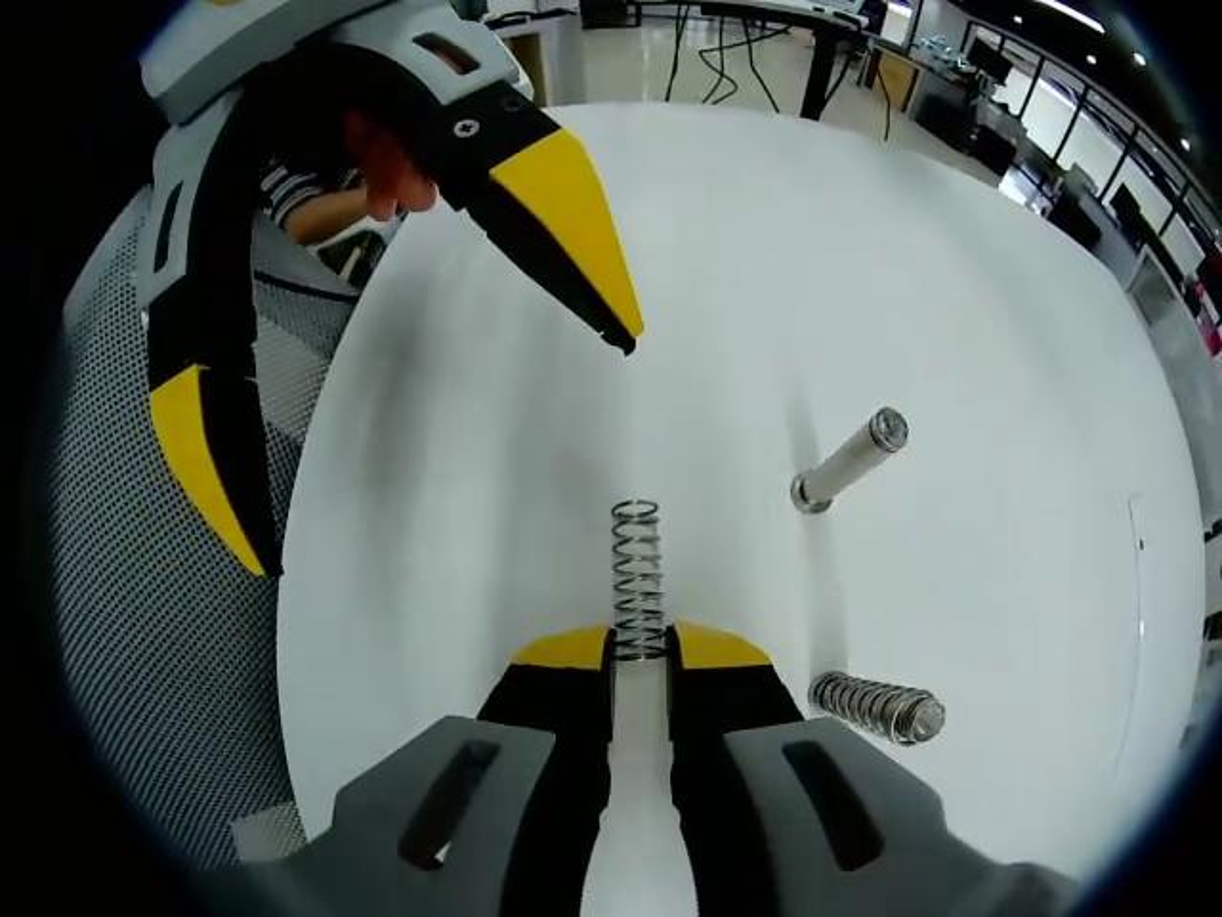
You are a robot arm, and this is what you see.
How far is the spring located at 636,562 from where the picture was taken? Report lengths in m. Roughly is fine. 0.13 m
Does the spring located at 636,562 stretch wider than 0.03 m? no
